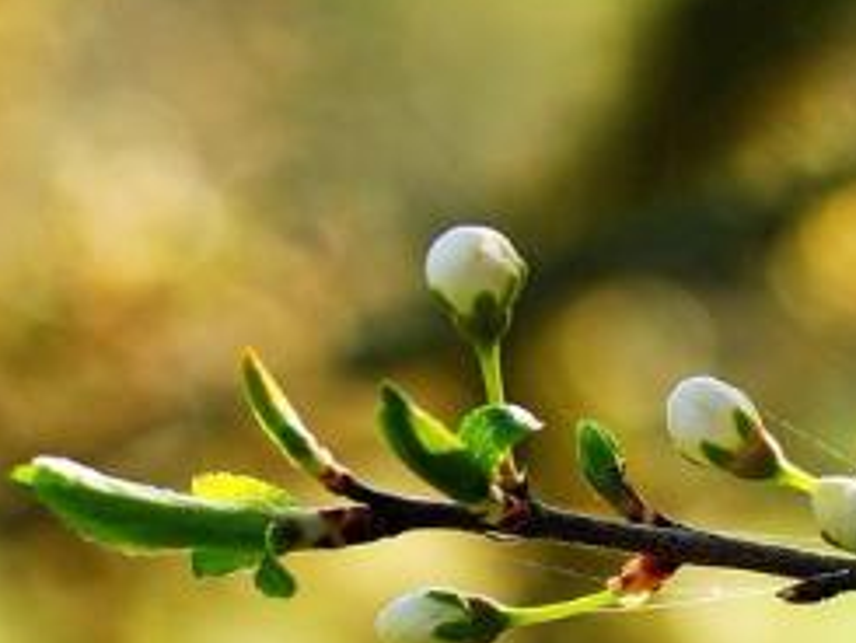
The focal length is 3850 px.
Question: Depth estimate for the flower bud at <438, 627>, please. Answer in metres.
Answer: About 0.24 m

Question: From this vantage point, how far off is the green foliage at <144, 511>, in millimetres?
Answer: About 233 mm

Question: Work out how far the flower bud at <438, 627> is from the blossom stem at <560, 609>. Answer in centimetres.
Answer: About 1 cm

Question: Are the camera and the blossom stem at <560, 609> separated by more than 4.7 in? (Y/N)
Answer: Y

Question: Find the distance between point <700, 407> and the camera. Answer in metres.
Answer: About 0.25 m

